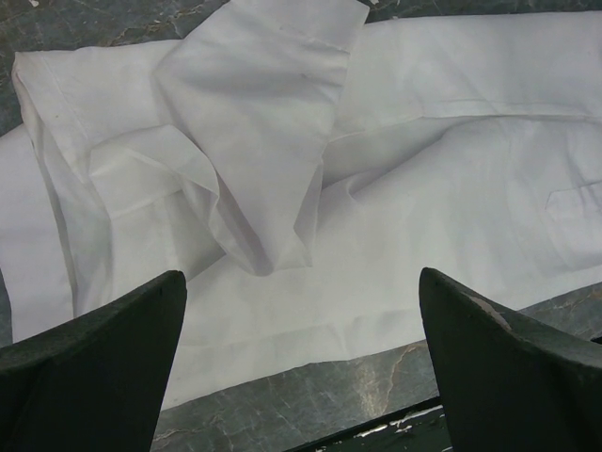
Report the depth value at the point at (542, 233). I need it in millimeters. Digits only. 369
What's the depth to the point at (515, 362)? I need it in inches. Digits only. 3.1
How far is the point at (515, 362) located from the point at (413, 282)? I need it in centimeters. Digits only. 25.7
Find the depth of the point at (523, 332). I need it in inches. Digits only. 3.4
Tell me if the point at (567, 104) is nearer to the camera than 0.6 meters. Yes
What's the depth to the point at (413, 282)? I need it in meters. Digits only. 0.331
